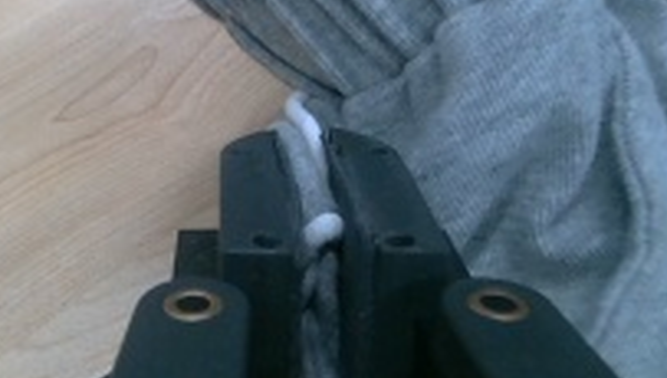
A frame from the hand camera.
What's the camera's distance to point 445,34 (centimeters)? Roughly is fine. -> 15 cm
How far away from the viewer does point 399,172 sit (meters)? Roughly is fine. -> 0.11 m
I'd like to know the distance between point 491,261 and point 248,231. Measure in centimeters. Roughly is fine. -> 7 cm
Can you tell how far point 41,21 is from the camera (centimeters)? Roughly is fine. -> 20 cm
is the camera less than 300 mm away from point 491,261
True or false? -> true
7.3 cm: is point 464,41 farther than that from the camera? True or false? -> true
